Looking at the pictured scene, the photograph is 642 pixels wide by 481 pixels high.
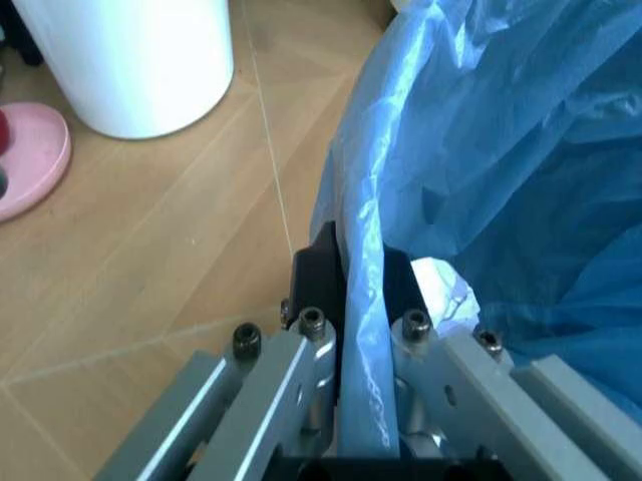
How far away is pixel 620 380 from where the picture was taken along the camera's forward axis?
0.585 ft

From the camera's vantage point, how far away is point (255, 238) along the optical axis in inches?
21.42

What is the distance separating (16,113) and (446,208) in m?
0.790

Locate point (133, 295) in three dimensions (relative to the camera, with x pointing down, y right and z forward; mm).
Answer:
(60, -278, 489)

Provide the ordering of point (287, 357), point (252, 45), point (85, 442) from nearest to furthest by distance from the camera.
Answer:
point (287, 357), point (85, 442), point (252, 45)

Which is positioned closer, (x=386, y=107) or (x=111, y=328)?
(x=386, y=107)

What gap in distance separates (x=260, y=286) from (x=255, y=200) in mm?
131

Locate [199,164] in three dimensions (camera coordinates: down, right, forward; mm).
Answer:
(-110, -223, 612)

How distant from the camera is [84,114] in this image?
611 millimetres

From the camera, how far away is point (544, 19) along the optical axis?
0.480 feet

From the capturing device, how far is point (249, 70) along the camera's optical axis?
749 millimetres

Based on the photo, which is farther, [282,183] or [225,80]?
[225,80]

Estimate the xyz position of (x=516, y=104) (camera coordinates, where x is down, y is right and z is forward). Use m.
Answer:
(-0.055, 0.106, 0.171)

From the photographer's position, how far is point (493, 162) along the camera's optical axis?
0.191m

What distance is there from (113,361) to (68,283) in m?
0.135

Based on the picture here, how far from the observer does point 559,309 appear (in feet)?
0.686

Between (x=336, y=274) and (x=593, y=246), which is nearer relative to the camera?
(x=336, y=274)

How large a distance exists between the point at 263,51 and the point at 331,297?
78.5 centimetres

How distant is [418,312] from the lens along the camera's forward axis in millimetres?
89

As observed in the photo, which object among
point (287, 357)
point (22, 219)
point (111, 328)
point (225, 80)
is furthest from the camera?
point (225, 80)

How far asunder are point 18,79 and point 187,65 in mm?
421

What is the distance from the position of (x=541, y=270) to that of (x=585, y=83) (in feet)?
0.303

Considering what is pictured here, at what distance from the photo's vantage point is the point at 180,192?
1.905 ft
